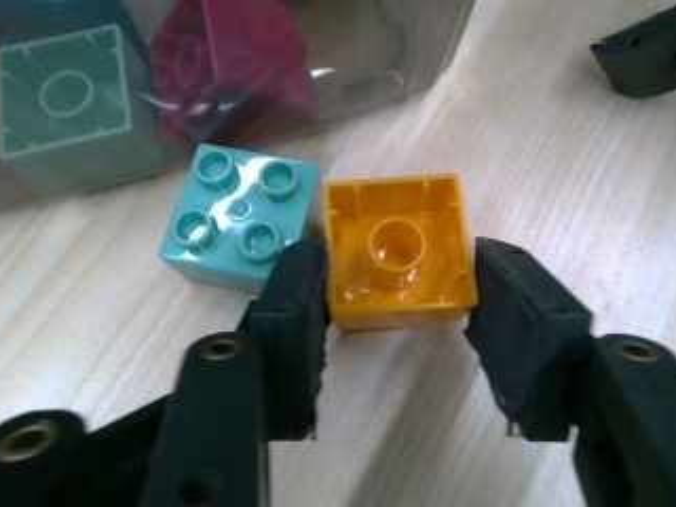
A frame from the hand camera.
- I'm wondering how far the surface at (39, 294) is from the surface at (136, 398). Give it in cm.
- approx 4.1 cm
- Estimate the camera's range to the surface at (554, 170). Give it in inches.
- 5.2 in, roughly.
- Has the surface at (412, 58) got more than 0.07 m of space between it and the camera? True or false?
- true
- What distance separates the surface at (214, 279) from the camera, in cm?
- Depth: 11.9 cm.
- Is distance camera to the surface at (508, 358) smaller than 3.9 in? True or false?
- true
